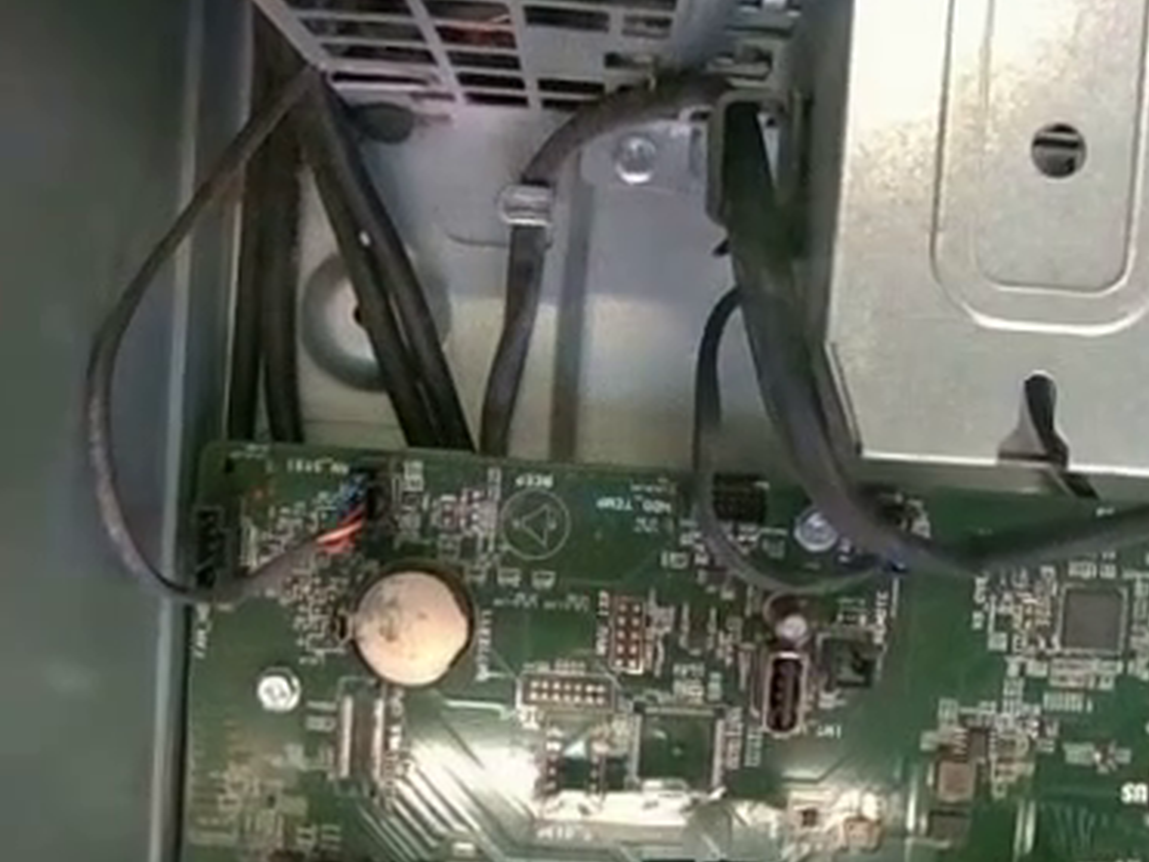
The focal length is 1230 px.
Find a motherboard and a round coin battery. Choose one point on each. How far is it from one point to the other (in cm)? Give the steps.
Motherboard: pixel (1036, 712), depth ≈ 22.5 cm
Round coin battery: pixel (409, 619), depth ≈ 21.5 cm
Gap in the image plane ≈ 11.5 cm
Depth gap = 22.5 - 21.5 = 1.0 cm
Total distance = √(gap in the image plane² + depth gap²) = √(11.5² + 1.0²) = 11.5 cm
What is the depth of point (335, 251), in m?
0.23
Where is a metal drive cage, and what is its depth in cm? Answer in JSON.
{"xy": [1051, 152], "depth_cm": 13.6}
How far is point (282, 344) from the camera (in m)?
0.23
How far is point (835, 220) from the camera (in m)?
0.14
